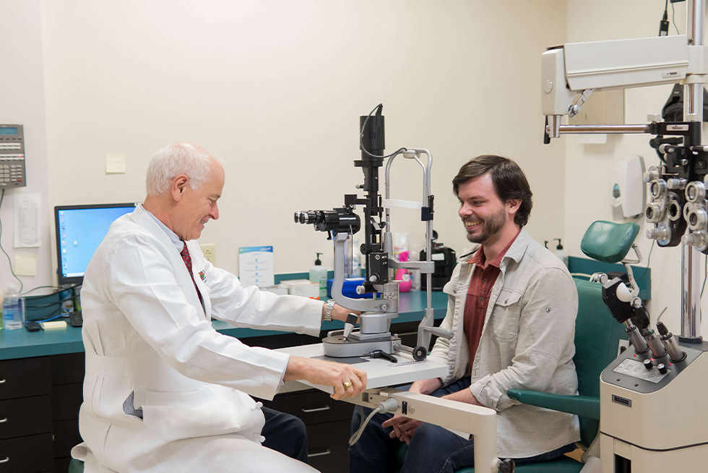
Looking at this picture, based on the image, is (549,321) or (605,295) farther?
(549,321)

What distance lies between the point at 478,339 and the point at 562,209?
202 cm

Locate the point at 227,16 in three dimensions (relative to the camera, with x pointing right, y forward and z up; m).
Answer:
(-0.61, 3.38, 1.06)

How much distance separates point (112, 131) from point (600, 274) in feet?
7.65

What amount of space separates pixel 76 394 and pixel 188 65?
157 cm

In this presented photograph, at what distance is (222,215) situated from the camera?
3.45 m

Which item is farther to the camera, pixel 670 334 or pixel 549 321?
pixel 549 321

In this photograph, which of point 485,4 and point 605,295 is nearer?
point 605,295

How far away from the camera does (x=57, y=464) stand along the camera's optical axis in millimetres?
2742

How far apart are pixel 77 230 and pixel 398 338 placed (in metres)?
1.68

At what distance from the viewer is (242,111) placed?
3.45 m

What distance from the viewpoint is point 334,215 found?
202cm

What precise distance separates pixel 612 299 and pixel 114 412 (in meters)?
1.32

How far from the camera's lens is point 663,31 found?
3234 millimetres

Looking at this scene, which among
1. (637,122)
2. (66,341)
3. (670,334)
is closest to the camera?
(670,334)

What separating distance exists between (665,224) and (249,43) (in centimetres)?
230

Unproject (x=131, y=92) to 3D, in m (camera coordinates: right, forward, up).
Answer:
(-1.03, 3.25, 0.66)

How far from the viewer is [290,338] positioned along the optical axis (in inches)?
123

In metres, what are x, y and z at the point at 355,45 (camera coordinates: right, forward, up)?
(0.01, 3.64, 0.99)

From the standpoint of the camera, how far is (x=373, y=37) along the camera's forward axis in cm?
368

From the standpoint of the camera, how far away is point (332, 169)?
143 inches

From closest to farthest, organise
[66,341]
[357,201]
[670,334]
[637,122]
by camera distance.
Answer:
1. [670,334]
2. [357,201]
3. [66,341]
4. [637,122]

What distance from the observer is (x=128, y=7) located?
3.21 m
